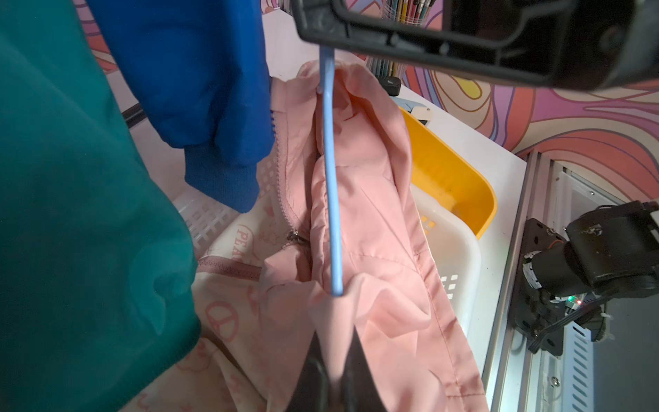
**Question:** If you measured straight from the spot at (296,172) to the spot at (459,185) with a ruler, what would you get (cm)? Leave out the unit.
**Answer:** 33.8

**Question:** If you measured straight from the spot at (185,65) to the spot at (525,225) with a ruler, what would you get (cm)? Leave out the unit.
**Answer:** 51.8

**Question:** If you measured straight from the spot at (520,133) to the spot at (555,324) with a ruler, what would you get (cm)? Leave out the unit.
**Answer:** 39.3

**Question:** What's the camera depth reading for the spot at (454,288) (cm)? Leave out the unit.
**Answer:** 22.2

